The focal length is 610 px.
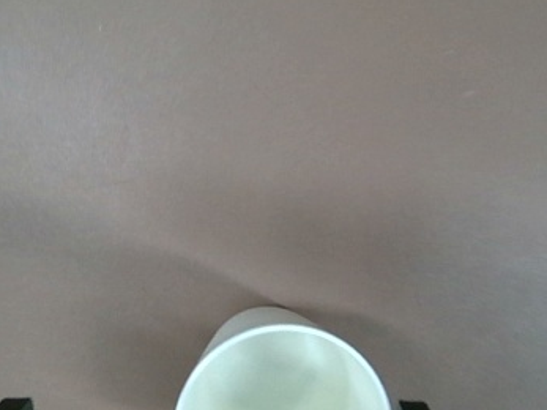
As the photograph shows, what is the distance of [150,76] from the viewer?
283mm

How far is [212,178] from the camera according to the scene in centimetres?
28.8

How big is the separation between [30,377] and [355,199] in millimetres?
176

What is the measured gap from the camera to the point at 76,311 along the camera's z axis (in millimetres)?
285

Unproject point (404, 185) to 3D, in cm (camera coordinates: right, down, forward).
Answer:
(6.3, -0.9, 29.6)

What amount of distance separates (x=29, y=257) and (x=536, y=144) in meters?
0.249

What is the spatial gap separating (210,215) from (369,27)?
4.58 inches

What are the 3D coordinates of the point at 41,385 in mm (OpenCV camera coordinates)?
(-110, 86, 286)

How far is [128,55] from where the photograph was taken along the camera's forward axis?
0.281 m

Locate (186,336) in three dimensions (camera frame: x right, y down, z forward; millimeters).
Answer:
(-41, 63, 290)

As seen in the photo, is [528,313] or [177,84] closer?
[177,84]

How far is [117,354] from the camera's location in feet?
0.945

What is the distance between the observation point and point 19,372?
0.284m

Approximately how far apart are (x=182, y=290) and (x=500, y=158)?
0.166m

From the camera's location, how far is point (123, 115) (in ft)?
0.927

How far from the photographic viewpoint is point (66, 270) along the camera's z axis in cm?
28.4

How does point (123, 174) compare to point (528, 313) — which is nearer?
point (123, 174)

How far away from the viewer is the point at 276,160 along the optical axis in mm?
290

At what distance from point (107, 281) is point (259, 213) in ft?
0.257

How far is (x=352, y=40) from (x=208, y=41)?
6.8cm
